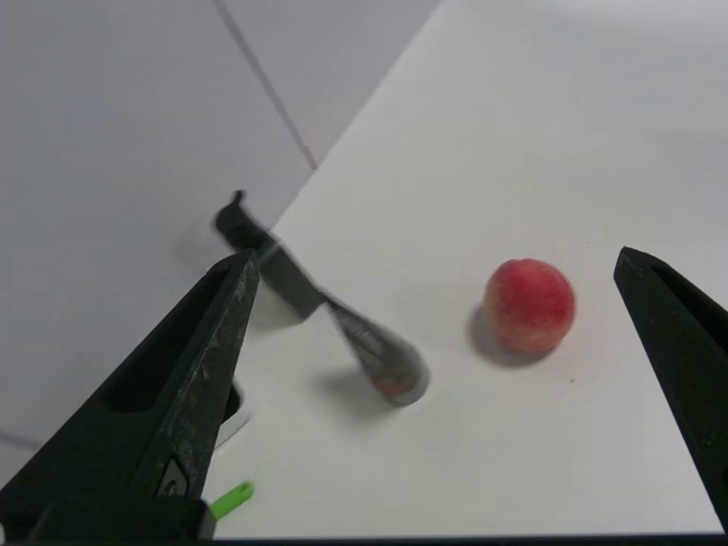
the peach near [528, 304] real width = 72 millimeters
